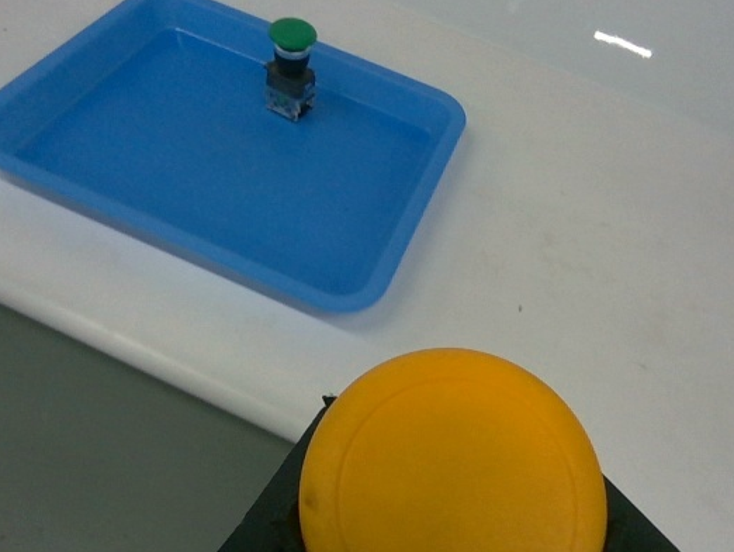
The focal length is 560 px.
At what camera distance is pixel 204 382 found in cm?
34.7

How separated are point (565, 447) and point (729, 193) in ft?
1.932

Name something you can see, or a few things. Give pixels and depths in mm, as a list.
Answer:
- yellow button (453,487): 64 mm

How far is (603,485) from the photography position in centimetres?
6.9

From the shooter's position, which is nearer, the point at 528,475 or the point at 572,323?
the point at 528,475

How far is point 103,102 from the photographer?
47.0 centimetres

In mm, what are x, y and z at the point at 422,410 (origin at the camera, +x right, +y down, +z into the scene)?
(7, 16, 68)

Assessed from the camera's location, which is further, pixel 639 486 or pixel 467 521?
pixel 639 486

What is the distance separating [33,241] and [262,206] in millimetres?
157

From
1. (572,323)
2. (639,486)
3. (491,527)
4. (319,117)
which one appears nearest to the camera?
(491,527)

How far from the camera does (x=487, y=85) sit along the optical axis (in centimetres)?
57.5

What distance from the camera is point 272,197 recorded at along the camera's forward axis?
43.6cm

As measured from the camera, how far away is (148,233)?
36.8cm

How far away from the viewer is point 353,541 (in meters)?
0.063

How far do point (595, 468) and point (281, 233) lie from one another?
0.366m

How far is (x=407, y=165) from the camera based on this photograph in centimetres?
48.4

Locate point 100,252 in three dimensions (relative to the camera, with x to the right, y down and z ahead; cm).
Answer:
(-18.2, -1.5, 38.7)
